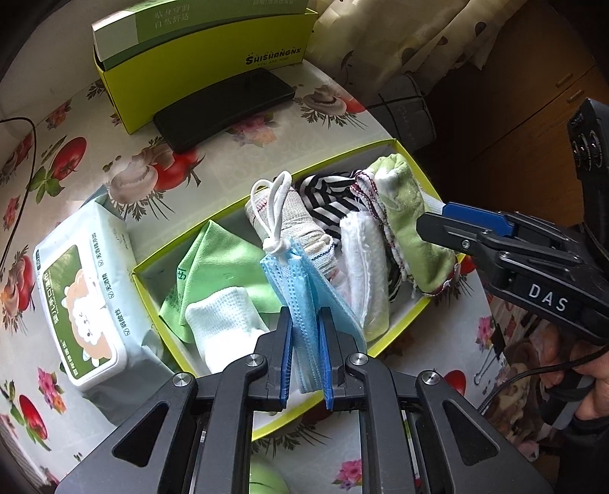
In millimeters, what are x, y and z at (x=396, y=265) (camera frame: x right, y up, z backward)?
(82, -9, -194)

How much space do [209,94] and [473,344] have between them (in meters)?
0.46

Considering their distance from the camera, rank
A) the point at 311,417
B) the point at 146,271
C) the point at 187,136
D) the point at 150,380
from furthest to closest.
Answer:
1. the point at 187,136
2. the point at 311,417
3. the point at 146,271
4. the point at 150,380

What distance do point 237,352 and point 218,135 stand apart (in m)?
0.21

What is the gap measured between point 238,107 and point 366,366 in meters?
0.27

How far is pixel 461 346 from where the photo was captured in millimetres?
227

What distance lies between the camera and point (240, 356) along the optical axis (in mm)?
120

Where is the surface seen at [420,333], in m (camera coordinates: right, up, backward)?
(0.124, -0.083, -0.216)

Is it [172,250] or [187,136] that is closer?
[172,250]

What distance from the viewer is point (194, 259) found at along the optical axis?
14.9 centimetres

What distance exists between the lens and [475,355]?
0.23m

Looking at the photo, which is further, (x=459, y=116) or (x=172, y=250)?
(x=459, y=116)

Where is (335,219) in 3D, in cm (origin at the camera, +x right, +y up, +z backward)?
(2.7, 3.0, -19.3)

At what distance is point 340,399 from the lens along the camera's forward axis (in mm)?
65

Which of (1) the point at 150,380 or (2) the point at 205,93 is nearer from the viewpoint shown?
(1) the point at 150,380

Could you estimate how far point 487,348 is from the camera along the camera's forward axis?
0.24 meters

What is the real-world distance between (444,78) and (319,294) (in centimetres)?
83.6

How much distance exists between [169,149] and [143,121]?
0.204ft

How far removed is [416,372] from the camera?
0.673 ft

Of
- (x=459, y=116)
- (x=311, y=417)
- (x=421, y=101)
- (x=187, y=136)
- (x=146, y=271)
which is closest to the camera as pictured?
(x=146, y=271)

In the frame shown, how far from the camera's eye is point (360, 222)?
0.16m

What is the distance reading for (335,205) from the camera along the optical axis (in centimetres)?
19.0

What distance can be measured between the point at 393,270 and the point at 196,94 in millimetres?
288
